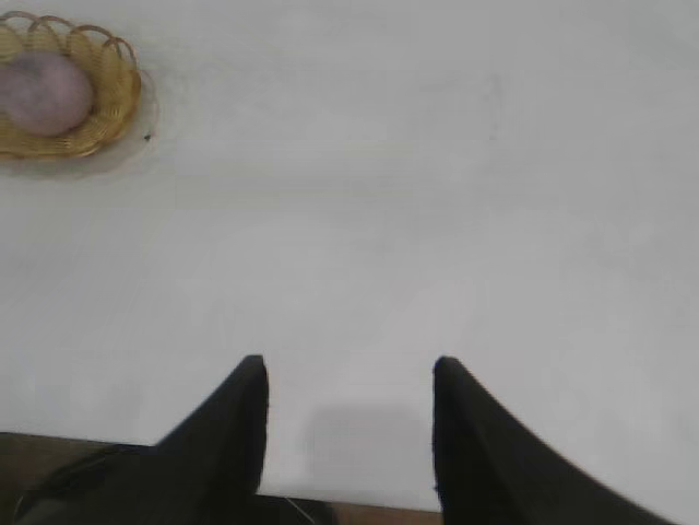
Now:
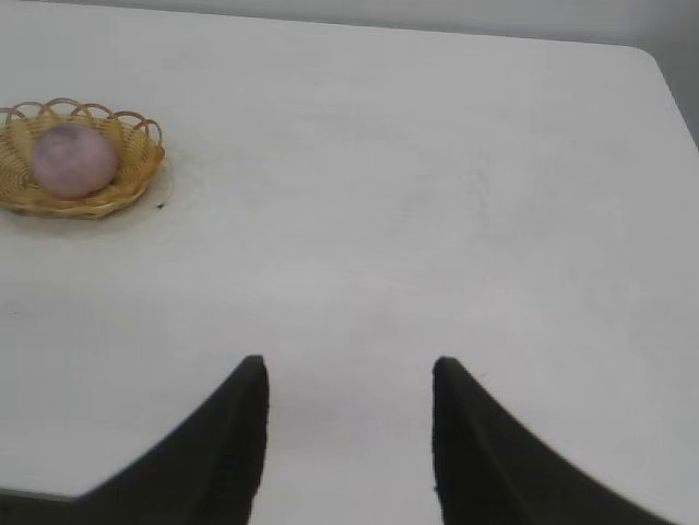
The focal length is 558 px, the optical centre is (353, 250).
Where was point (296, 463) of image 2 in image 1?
[297, 417]
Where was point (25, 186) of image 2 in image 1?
[2, 122]
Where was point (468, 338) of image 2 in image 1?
[459, 291]
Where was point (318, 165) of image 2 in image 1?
[311, 77]
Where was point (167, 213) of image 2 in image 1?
[154, 148]
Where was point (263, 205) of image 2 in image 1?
[254, 133]
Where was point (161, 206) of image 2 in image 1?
[147, 137]
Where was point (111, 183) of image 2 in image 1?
[91, 112]
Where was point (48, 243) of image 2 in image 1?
[40, 188]
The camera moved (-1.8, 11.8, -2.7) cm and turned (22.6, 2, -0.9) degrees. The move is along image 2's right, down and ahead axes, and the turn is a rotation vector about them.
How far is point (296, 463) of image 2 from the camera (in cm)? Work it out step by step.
Same point in image 1: (297, 417)
Lens distortion: small
With the camera's turn undone = (297, 417) rotated by (-22.6, -2, 0.9) degrees = (256, 706)
Shift in y = 706 − 463 = 243 px
Pixels from centre = 706 − 250 = 456 px
Depth = (focal length × move down − pixels from centre × move ahead) / shift = (558 × 11.8 − 456 × (-2.7)) / 243 = (6584.4 − (-1231.2)) / 243 = 7815.6 / 243 = 32.2 cm
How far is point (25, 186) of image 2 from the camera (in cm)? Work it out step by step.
Same point in image 1: (2, 122)
Lens distortion: small
With the camera's turn undone = (2, 122) rotated by (-22.6, -2, 0.9) degrees = (-21, 339)
Shift in y = 339 − 186 = 153 px
Pixels from centre = 339 − 250 = 89 px
Depth = (focal length × move down − pixels from centre × move ahead) / shift = (558 × 11.8 − 89 × (-2.7)) / 153 = (6584.4 − (-240.3)) / 153 = 6824.7 / 153 = 44.6 cm
